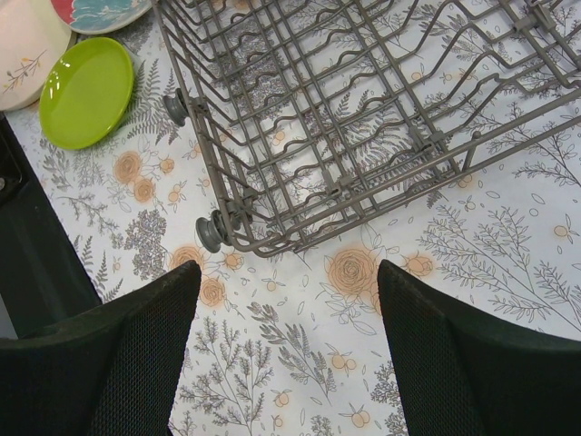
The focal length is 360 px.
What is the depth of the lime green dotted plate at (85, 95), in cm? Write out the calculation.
Real size ≈ 14.8 cm
Opposite edges: (64, 147), (109, 38)
Size in the image = √((109 - 64)² + (147 - 38)²) = 118 px
Distance = focal length · real size / size in the image = 360 · 14.8 / 118 = 45.2 cm
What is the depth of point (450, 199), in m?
0.298
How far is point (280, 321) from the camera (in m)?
0.327
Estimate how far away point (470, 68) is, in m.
0.284
